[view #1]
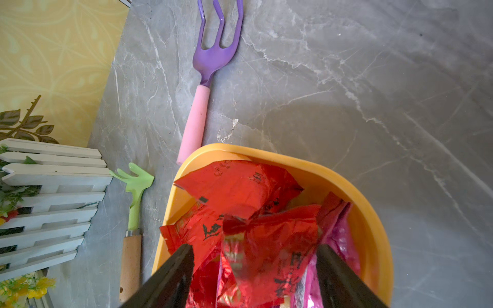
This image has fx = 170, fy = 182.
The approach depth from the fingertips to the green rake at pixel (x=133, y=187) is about 7 inches.
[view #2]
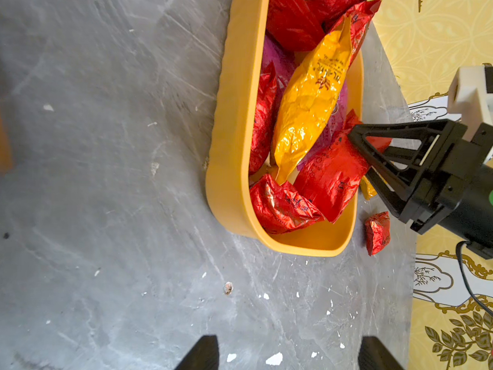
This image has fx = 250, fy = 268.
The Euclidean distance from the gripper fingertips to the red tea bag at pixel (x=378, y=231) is 15 inches.
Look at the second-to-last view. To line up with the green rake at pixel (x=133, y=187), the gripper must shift left.
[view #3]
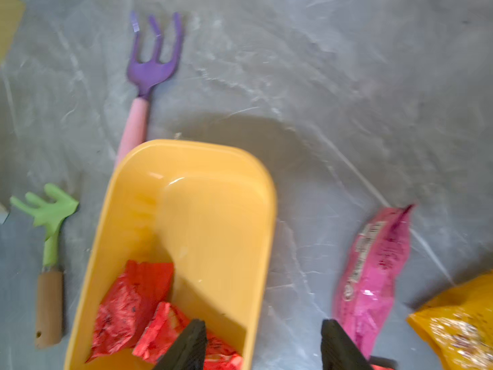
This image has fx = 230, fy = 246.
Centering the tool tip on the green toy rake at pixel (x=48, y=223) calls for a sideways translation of 11 inches left.
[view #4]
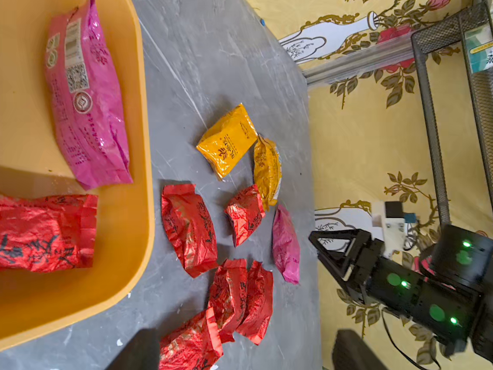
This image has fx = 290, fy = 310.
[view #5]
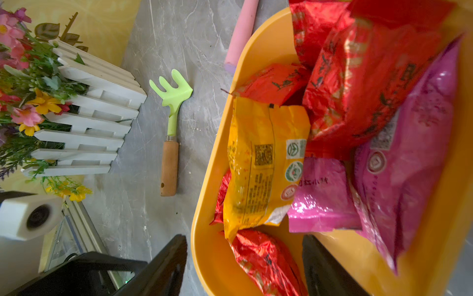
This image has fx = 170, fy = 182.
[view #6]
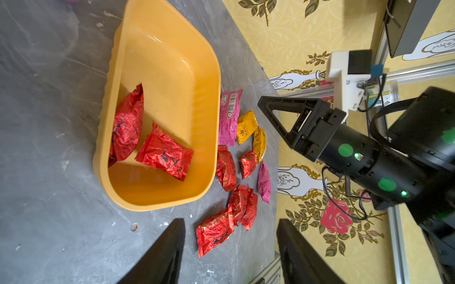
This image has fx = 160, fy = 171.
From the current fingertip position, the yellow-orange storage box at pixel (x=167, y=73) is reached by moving 4 inches left, 2 inches up and 9 inches forward.
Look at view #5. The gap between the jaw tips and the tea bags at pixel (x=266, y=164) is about 2 inches.
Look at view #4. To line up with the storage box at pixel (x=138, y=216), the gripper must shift left.
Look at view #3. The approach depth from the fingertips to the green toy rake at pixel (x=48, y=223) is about 8 inches.
